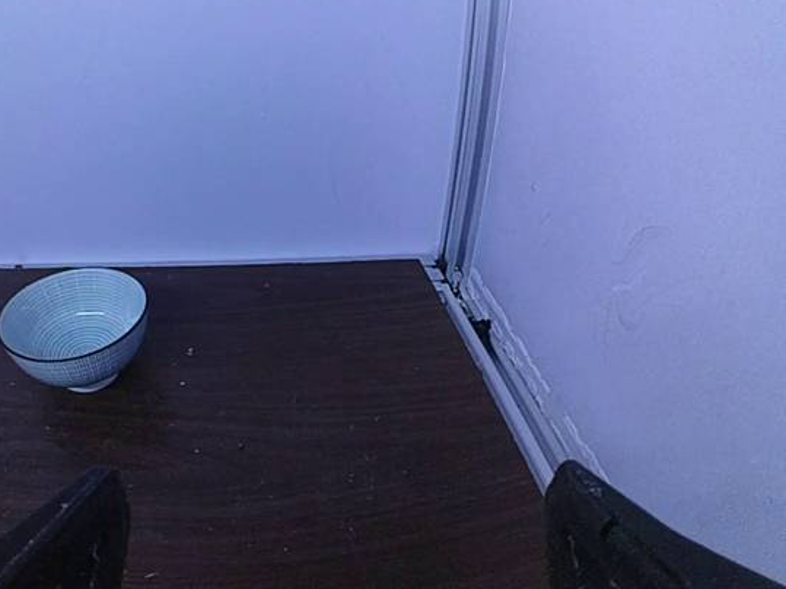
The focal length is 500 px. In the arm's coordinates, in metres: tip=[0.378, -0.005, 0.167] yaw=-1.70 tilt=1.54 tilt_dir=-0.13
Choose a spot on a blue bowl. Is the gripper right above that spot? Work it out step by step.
Blue bowl: at (72, 330)
Where the gripper would land: below the image
Gap right in the image ≈ -0.195 m
Gap up in the image ≈ 0.217 m
Image right, in the arm's axes = (cos(yaw), sin(yaw)) = (cos(-1.70), sin(-1.70)) = (-0.129, -0.992)
Image up, in the arm's axes = (-sin(yaw), cos(yaw)) = (0.992, -0.129)
Move = gap right × image right + gap up × image up = -0.195 × (-0.129, -0.992) + 0.217 × (0.992, -0.129) = (0.240, 0.165) m
Target = tip + move = (0.378, -0.005) + (0.240, 0.165) = (0.618, 0.160) m
Distance to move = √(0.240² + 0.165²) = 0.291 m
Lined up (within 0.02 m)? 0.291 ≥ 0.02, so no
